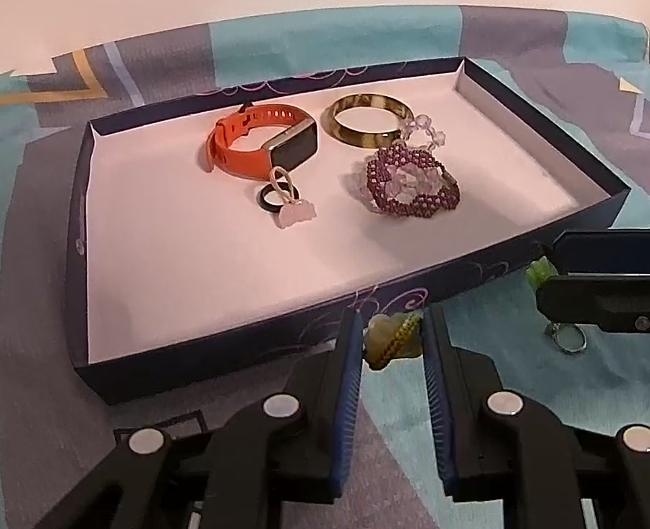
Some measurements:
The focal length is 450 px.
estimated depth of the spot at pixel (360, 472) - 0.16 m.
the spot at pixel (405, 161) camera range - 0.26 m.
line length the spot at pixel (360, 472) to the spot at pixel (355, 528) - 0.02 m.
depth gap the spot at pixel (8, 258) vs the spot at pixel (355, 528) - 0.07 m.
range to the spot at pixel (148, 203) - 0.25 m.
range to the spot at pixel (121, 32) - 0.31 m.
